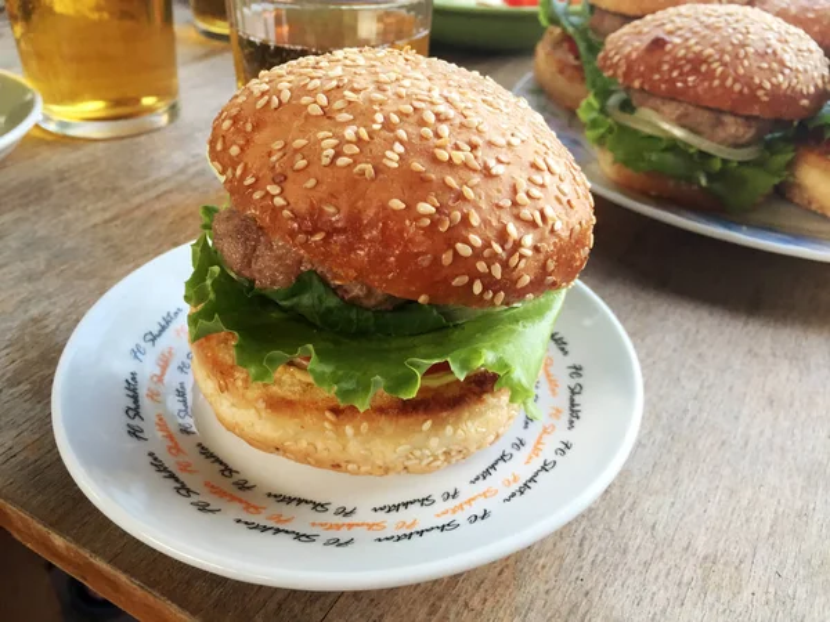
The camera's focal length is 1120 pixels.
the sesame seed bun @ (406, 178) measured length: 3.7 inches
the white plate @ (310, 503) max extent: 5.5 inches
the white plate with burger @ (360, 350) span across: 5.6 inches
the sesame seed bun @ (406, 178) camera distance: 10.3 inches
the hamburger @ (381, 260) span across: 3.5 inches
